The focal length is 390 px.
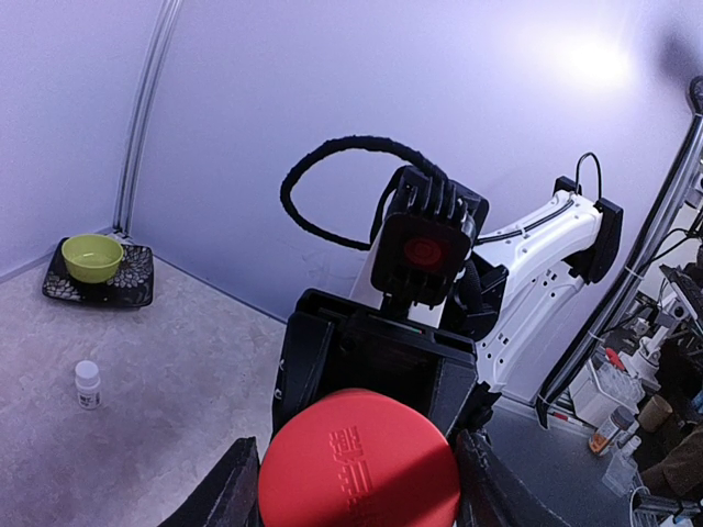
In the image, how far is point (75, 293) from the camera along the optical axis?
51.6 centimetres

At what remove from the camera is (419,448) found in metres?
0.084

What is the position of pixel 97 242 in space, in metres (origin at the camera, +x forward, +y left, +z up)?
(0.597, 0.462, 0.040)

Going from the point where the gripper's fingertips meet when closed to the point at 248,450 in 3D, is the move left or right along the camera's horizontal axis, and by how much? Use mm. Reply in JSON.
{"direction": "left", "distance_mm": 27}

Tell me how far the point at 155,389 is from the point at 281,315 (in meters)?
0.365

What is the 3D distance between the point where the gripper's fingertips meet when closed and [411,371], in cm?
9.5

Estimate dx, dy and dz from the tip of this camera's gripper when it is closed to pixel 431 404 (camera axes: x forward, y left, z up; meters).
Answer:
(0.063, -0.032, -0.009)

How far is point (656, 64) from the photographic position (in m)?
0.474

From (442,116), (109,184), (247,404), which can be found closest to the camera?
(247,404)

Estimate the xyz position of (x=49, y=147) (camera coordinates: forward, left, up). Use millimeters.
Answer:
(510, 527, 203)

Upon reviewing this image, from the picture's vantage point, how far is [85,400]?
0.369 metres

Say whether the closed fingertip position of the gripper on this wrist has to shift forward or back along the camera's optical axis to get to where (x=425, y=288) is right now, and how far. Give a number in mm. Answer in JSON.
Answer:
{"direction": "forward", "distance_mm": 72}

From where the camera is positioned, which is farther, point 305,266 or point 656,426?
point 656,426

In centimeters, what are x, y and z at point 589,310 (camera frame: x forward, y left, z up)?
(66.0, -46.2, -9.0)

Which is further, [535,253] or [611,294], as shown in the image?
[611,294]

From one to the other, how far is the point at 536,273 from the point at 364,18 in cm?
50.2

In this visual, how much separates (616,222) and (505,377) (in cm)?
24.5

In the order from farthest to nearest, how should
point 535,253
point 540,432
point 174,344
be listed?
point 540,432, point 174,344, point 535,253

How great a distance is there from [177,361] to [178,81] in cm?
54.0

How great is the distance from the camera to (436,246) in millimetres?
150

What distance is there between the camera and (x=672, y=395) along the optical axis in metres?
2.481

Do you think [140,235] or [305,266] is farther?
[140,235]

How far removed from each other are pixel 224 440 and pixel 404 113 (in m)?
0.563

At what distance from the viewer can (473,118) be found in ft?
1.937

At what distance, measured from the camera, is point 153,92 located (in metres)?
0.681

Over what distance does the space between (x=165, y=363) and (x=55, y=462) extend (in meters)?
0.226

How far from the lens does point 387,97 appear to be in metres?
0.609
